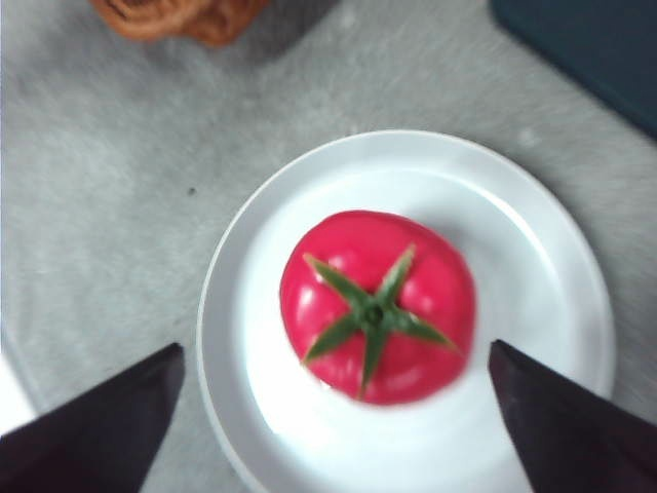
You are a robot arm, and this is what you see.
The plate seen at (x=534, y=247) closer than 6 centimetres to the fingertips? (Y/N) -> N
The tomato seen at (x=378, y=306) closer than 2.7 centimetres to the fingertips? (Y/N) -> N
